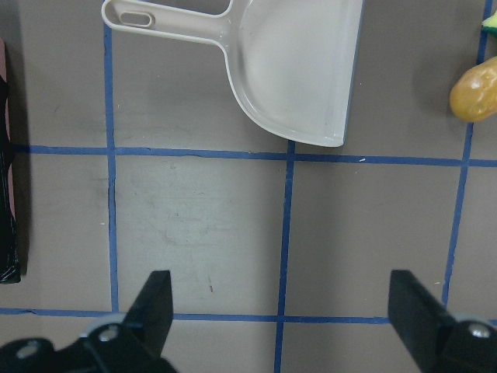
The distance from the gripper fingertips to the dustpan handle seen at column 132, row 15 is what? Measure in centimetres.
About 34.4 cm.
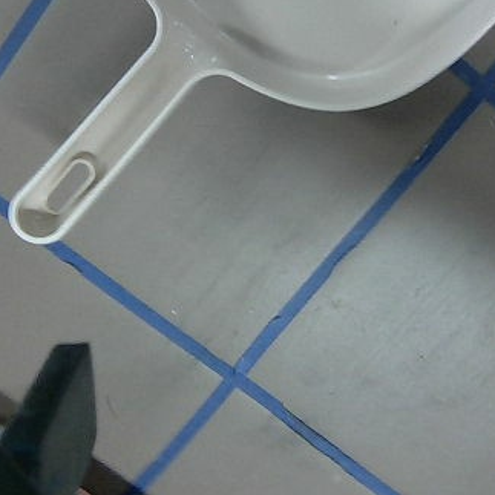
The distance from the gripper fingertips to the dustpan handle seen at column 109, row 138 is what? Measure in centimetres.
About 23.5 cm.
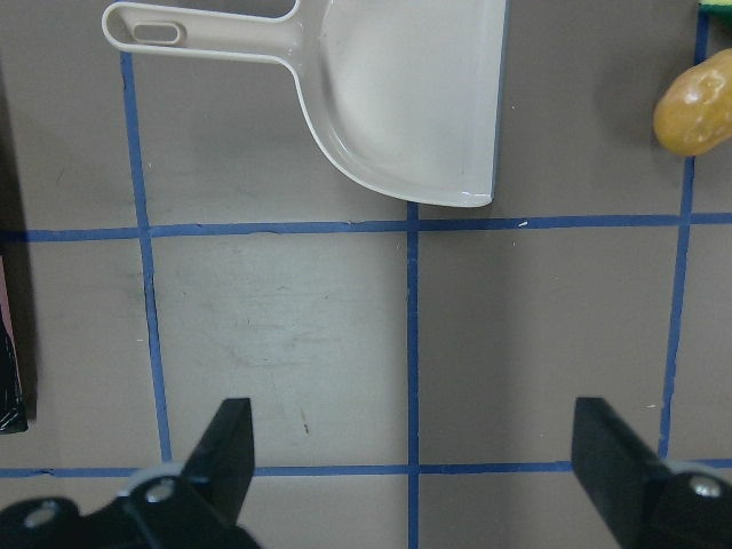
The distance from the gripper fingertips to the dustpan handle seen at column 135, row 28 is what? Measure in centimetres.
About 34.3 cm.
